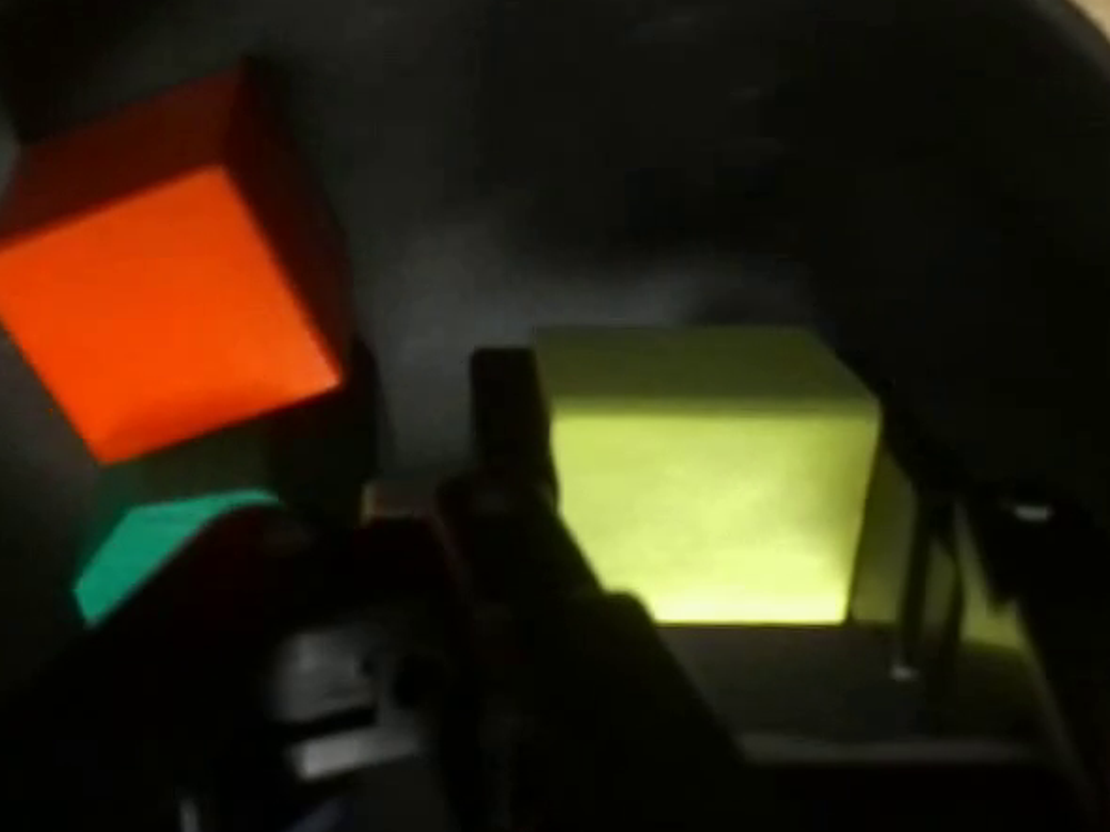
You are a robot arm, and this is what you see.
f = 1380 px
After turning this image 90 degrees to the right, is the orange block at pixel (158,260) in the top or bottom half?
top
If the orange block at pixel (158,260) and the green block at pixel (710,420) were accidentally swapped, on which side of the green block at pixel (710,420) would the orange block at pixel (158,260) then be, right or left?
right
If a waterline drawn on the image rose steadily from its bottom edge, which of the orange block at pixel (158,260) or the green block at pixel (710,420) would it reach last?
the orange block
